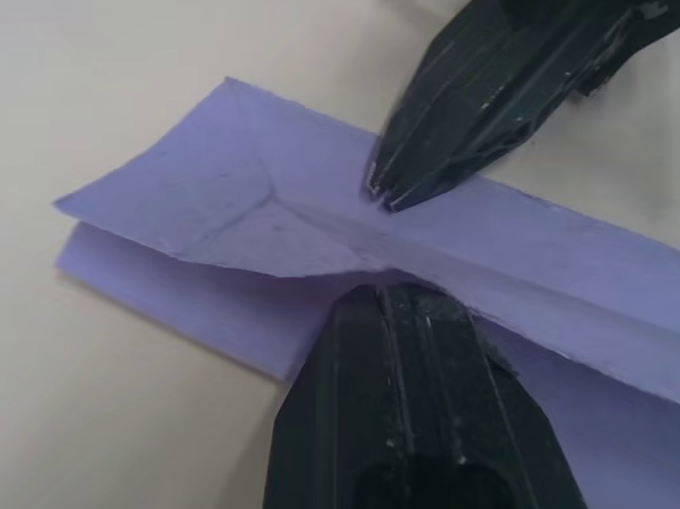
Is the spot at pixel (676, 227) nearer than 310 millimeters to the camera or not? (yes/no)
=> Yes.
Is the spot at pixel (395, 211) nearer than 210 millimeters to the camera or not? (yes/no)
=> Yes.
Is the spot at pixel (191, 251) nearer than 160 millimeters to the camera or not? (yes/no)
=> Yes.
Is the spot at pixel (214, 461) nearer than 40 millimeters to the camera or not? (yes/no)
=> No.
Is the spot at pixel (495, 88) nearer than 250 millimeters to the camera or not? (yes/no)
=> Yes.
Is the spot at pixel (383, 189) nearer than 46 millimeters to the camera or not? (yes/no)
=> No.
